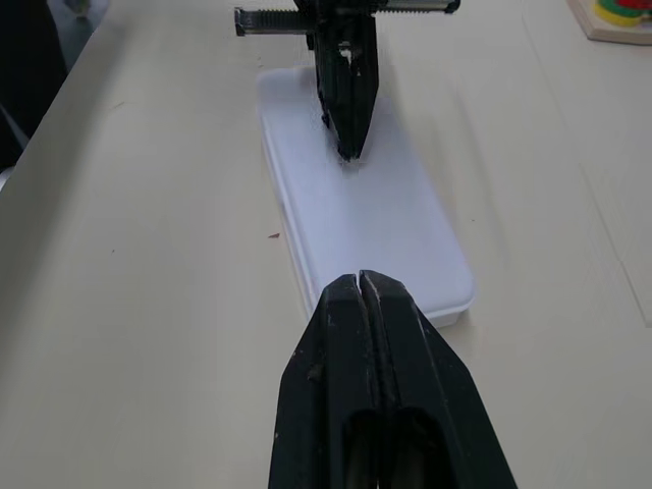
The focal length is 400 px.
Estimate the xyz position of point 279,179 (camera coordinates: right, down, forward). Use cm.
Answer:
(-2.7, -4.3, 26.2)

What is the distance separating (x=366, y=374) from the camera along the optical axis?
2.45 inches

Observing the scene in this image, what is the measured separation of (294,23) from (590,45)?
1.158 ft

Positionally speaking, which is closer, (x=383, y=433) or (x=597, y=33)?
(x=383, y=433)

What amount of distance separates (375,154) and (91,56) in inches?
9.75

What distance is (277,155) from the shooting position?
27.3 centimetres

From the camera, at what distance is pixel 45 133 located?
275 millimetres

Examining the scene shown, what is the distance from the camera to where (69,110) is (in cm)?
28.9

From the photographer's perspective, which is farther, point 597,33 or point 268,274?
point 597,33

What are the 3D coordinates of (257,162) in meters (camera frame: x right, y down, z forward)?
(-0.043, -0.057, 0.272)

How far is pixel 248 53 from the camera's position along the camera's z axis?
1.093ft

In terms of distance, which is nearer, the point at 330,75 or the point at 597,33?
the point at 330,75

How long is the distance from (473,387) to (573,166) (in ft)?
1.056

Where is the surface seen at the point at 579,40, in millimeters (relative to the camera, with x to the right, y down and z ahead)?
(271, -217, 413)

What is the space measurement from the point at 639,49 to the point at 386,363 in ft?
1.747

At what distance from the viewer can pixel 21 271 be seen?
0.726 feet

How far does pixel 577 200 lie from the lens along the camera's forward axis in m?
0.300

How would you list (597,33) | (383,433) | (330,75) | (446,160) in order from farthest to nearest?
(597,33), (446,160), (330,75), (383,433)

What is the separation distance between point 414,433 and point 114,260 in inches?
8.64

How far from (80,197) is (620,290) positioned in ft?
1.180

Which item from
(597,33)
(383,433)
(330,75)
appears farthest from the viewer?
(597,33)

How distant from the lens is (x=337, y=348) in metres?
0.066

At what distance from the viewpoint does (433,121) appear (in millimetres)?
316
